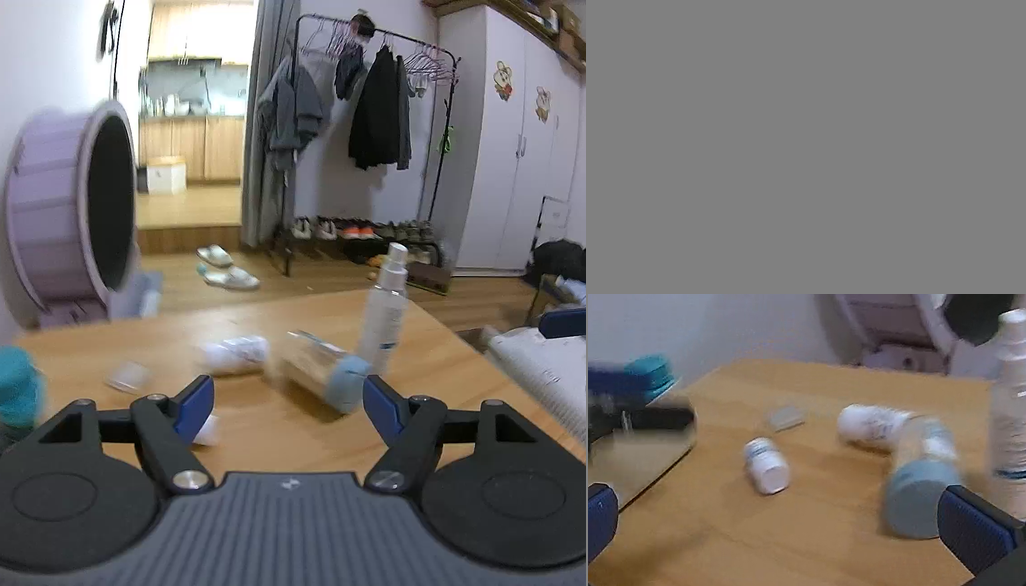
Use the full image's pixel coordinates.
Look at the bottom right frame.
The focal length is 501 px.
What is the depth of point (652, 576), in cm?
32.6
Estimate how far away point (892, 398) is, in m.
0.477
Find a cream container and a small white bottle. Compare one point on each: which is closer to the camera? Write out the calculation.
Cream container: at (657, 454), depth ~ 43.8 cm
Small white bottle: at (766, 463), depth ~ 38.4 cm
Comparison: 38.4 < 43.8
Closer to the camera: small white bottle
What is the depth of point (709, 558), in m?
0.333
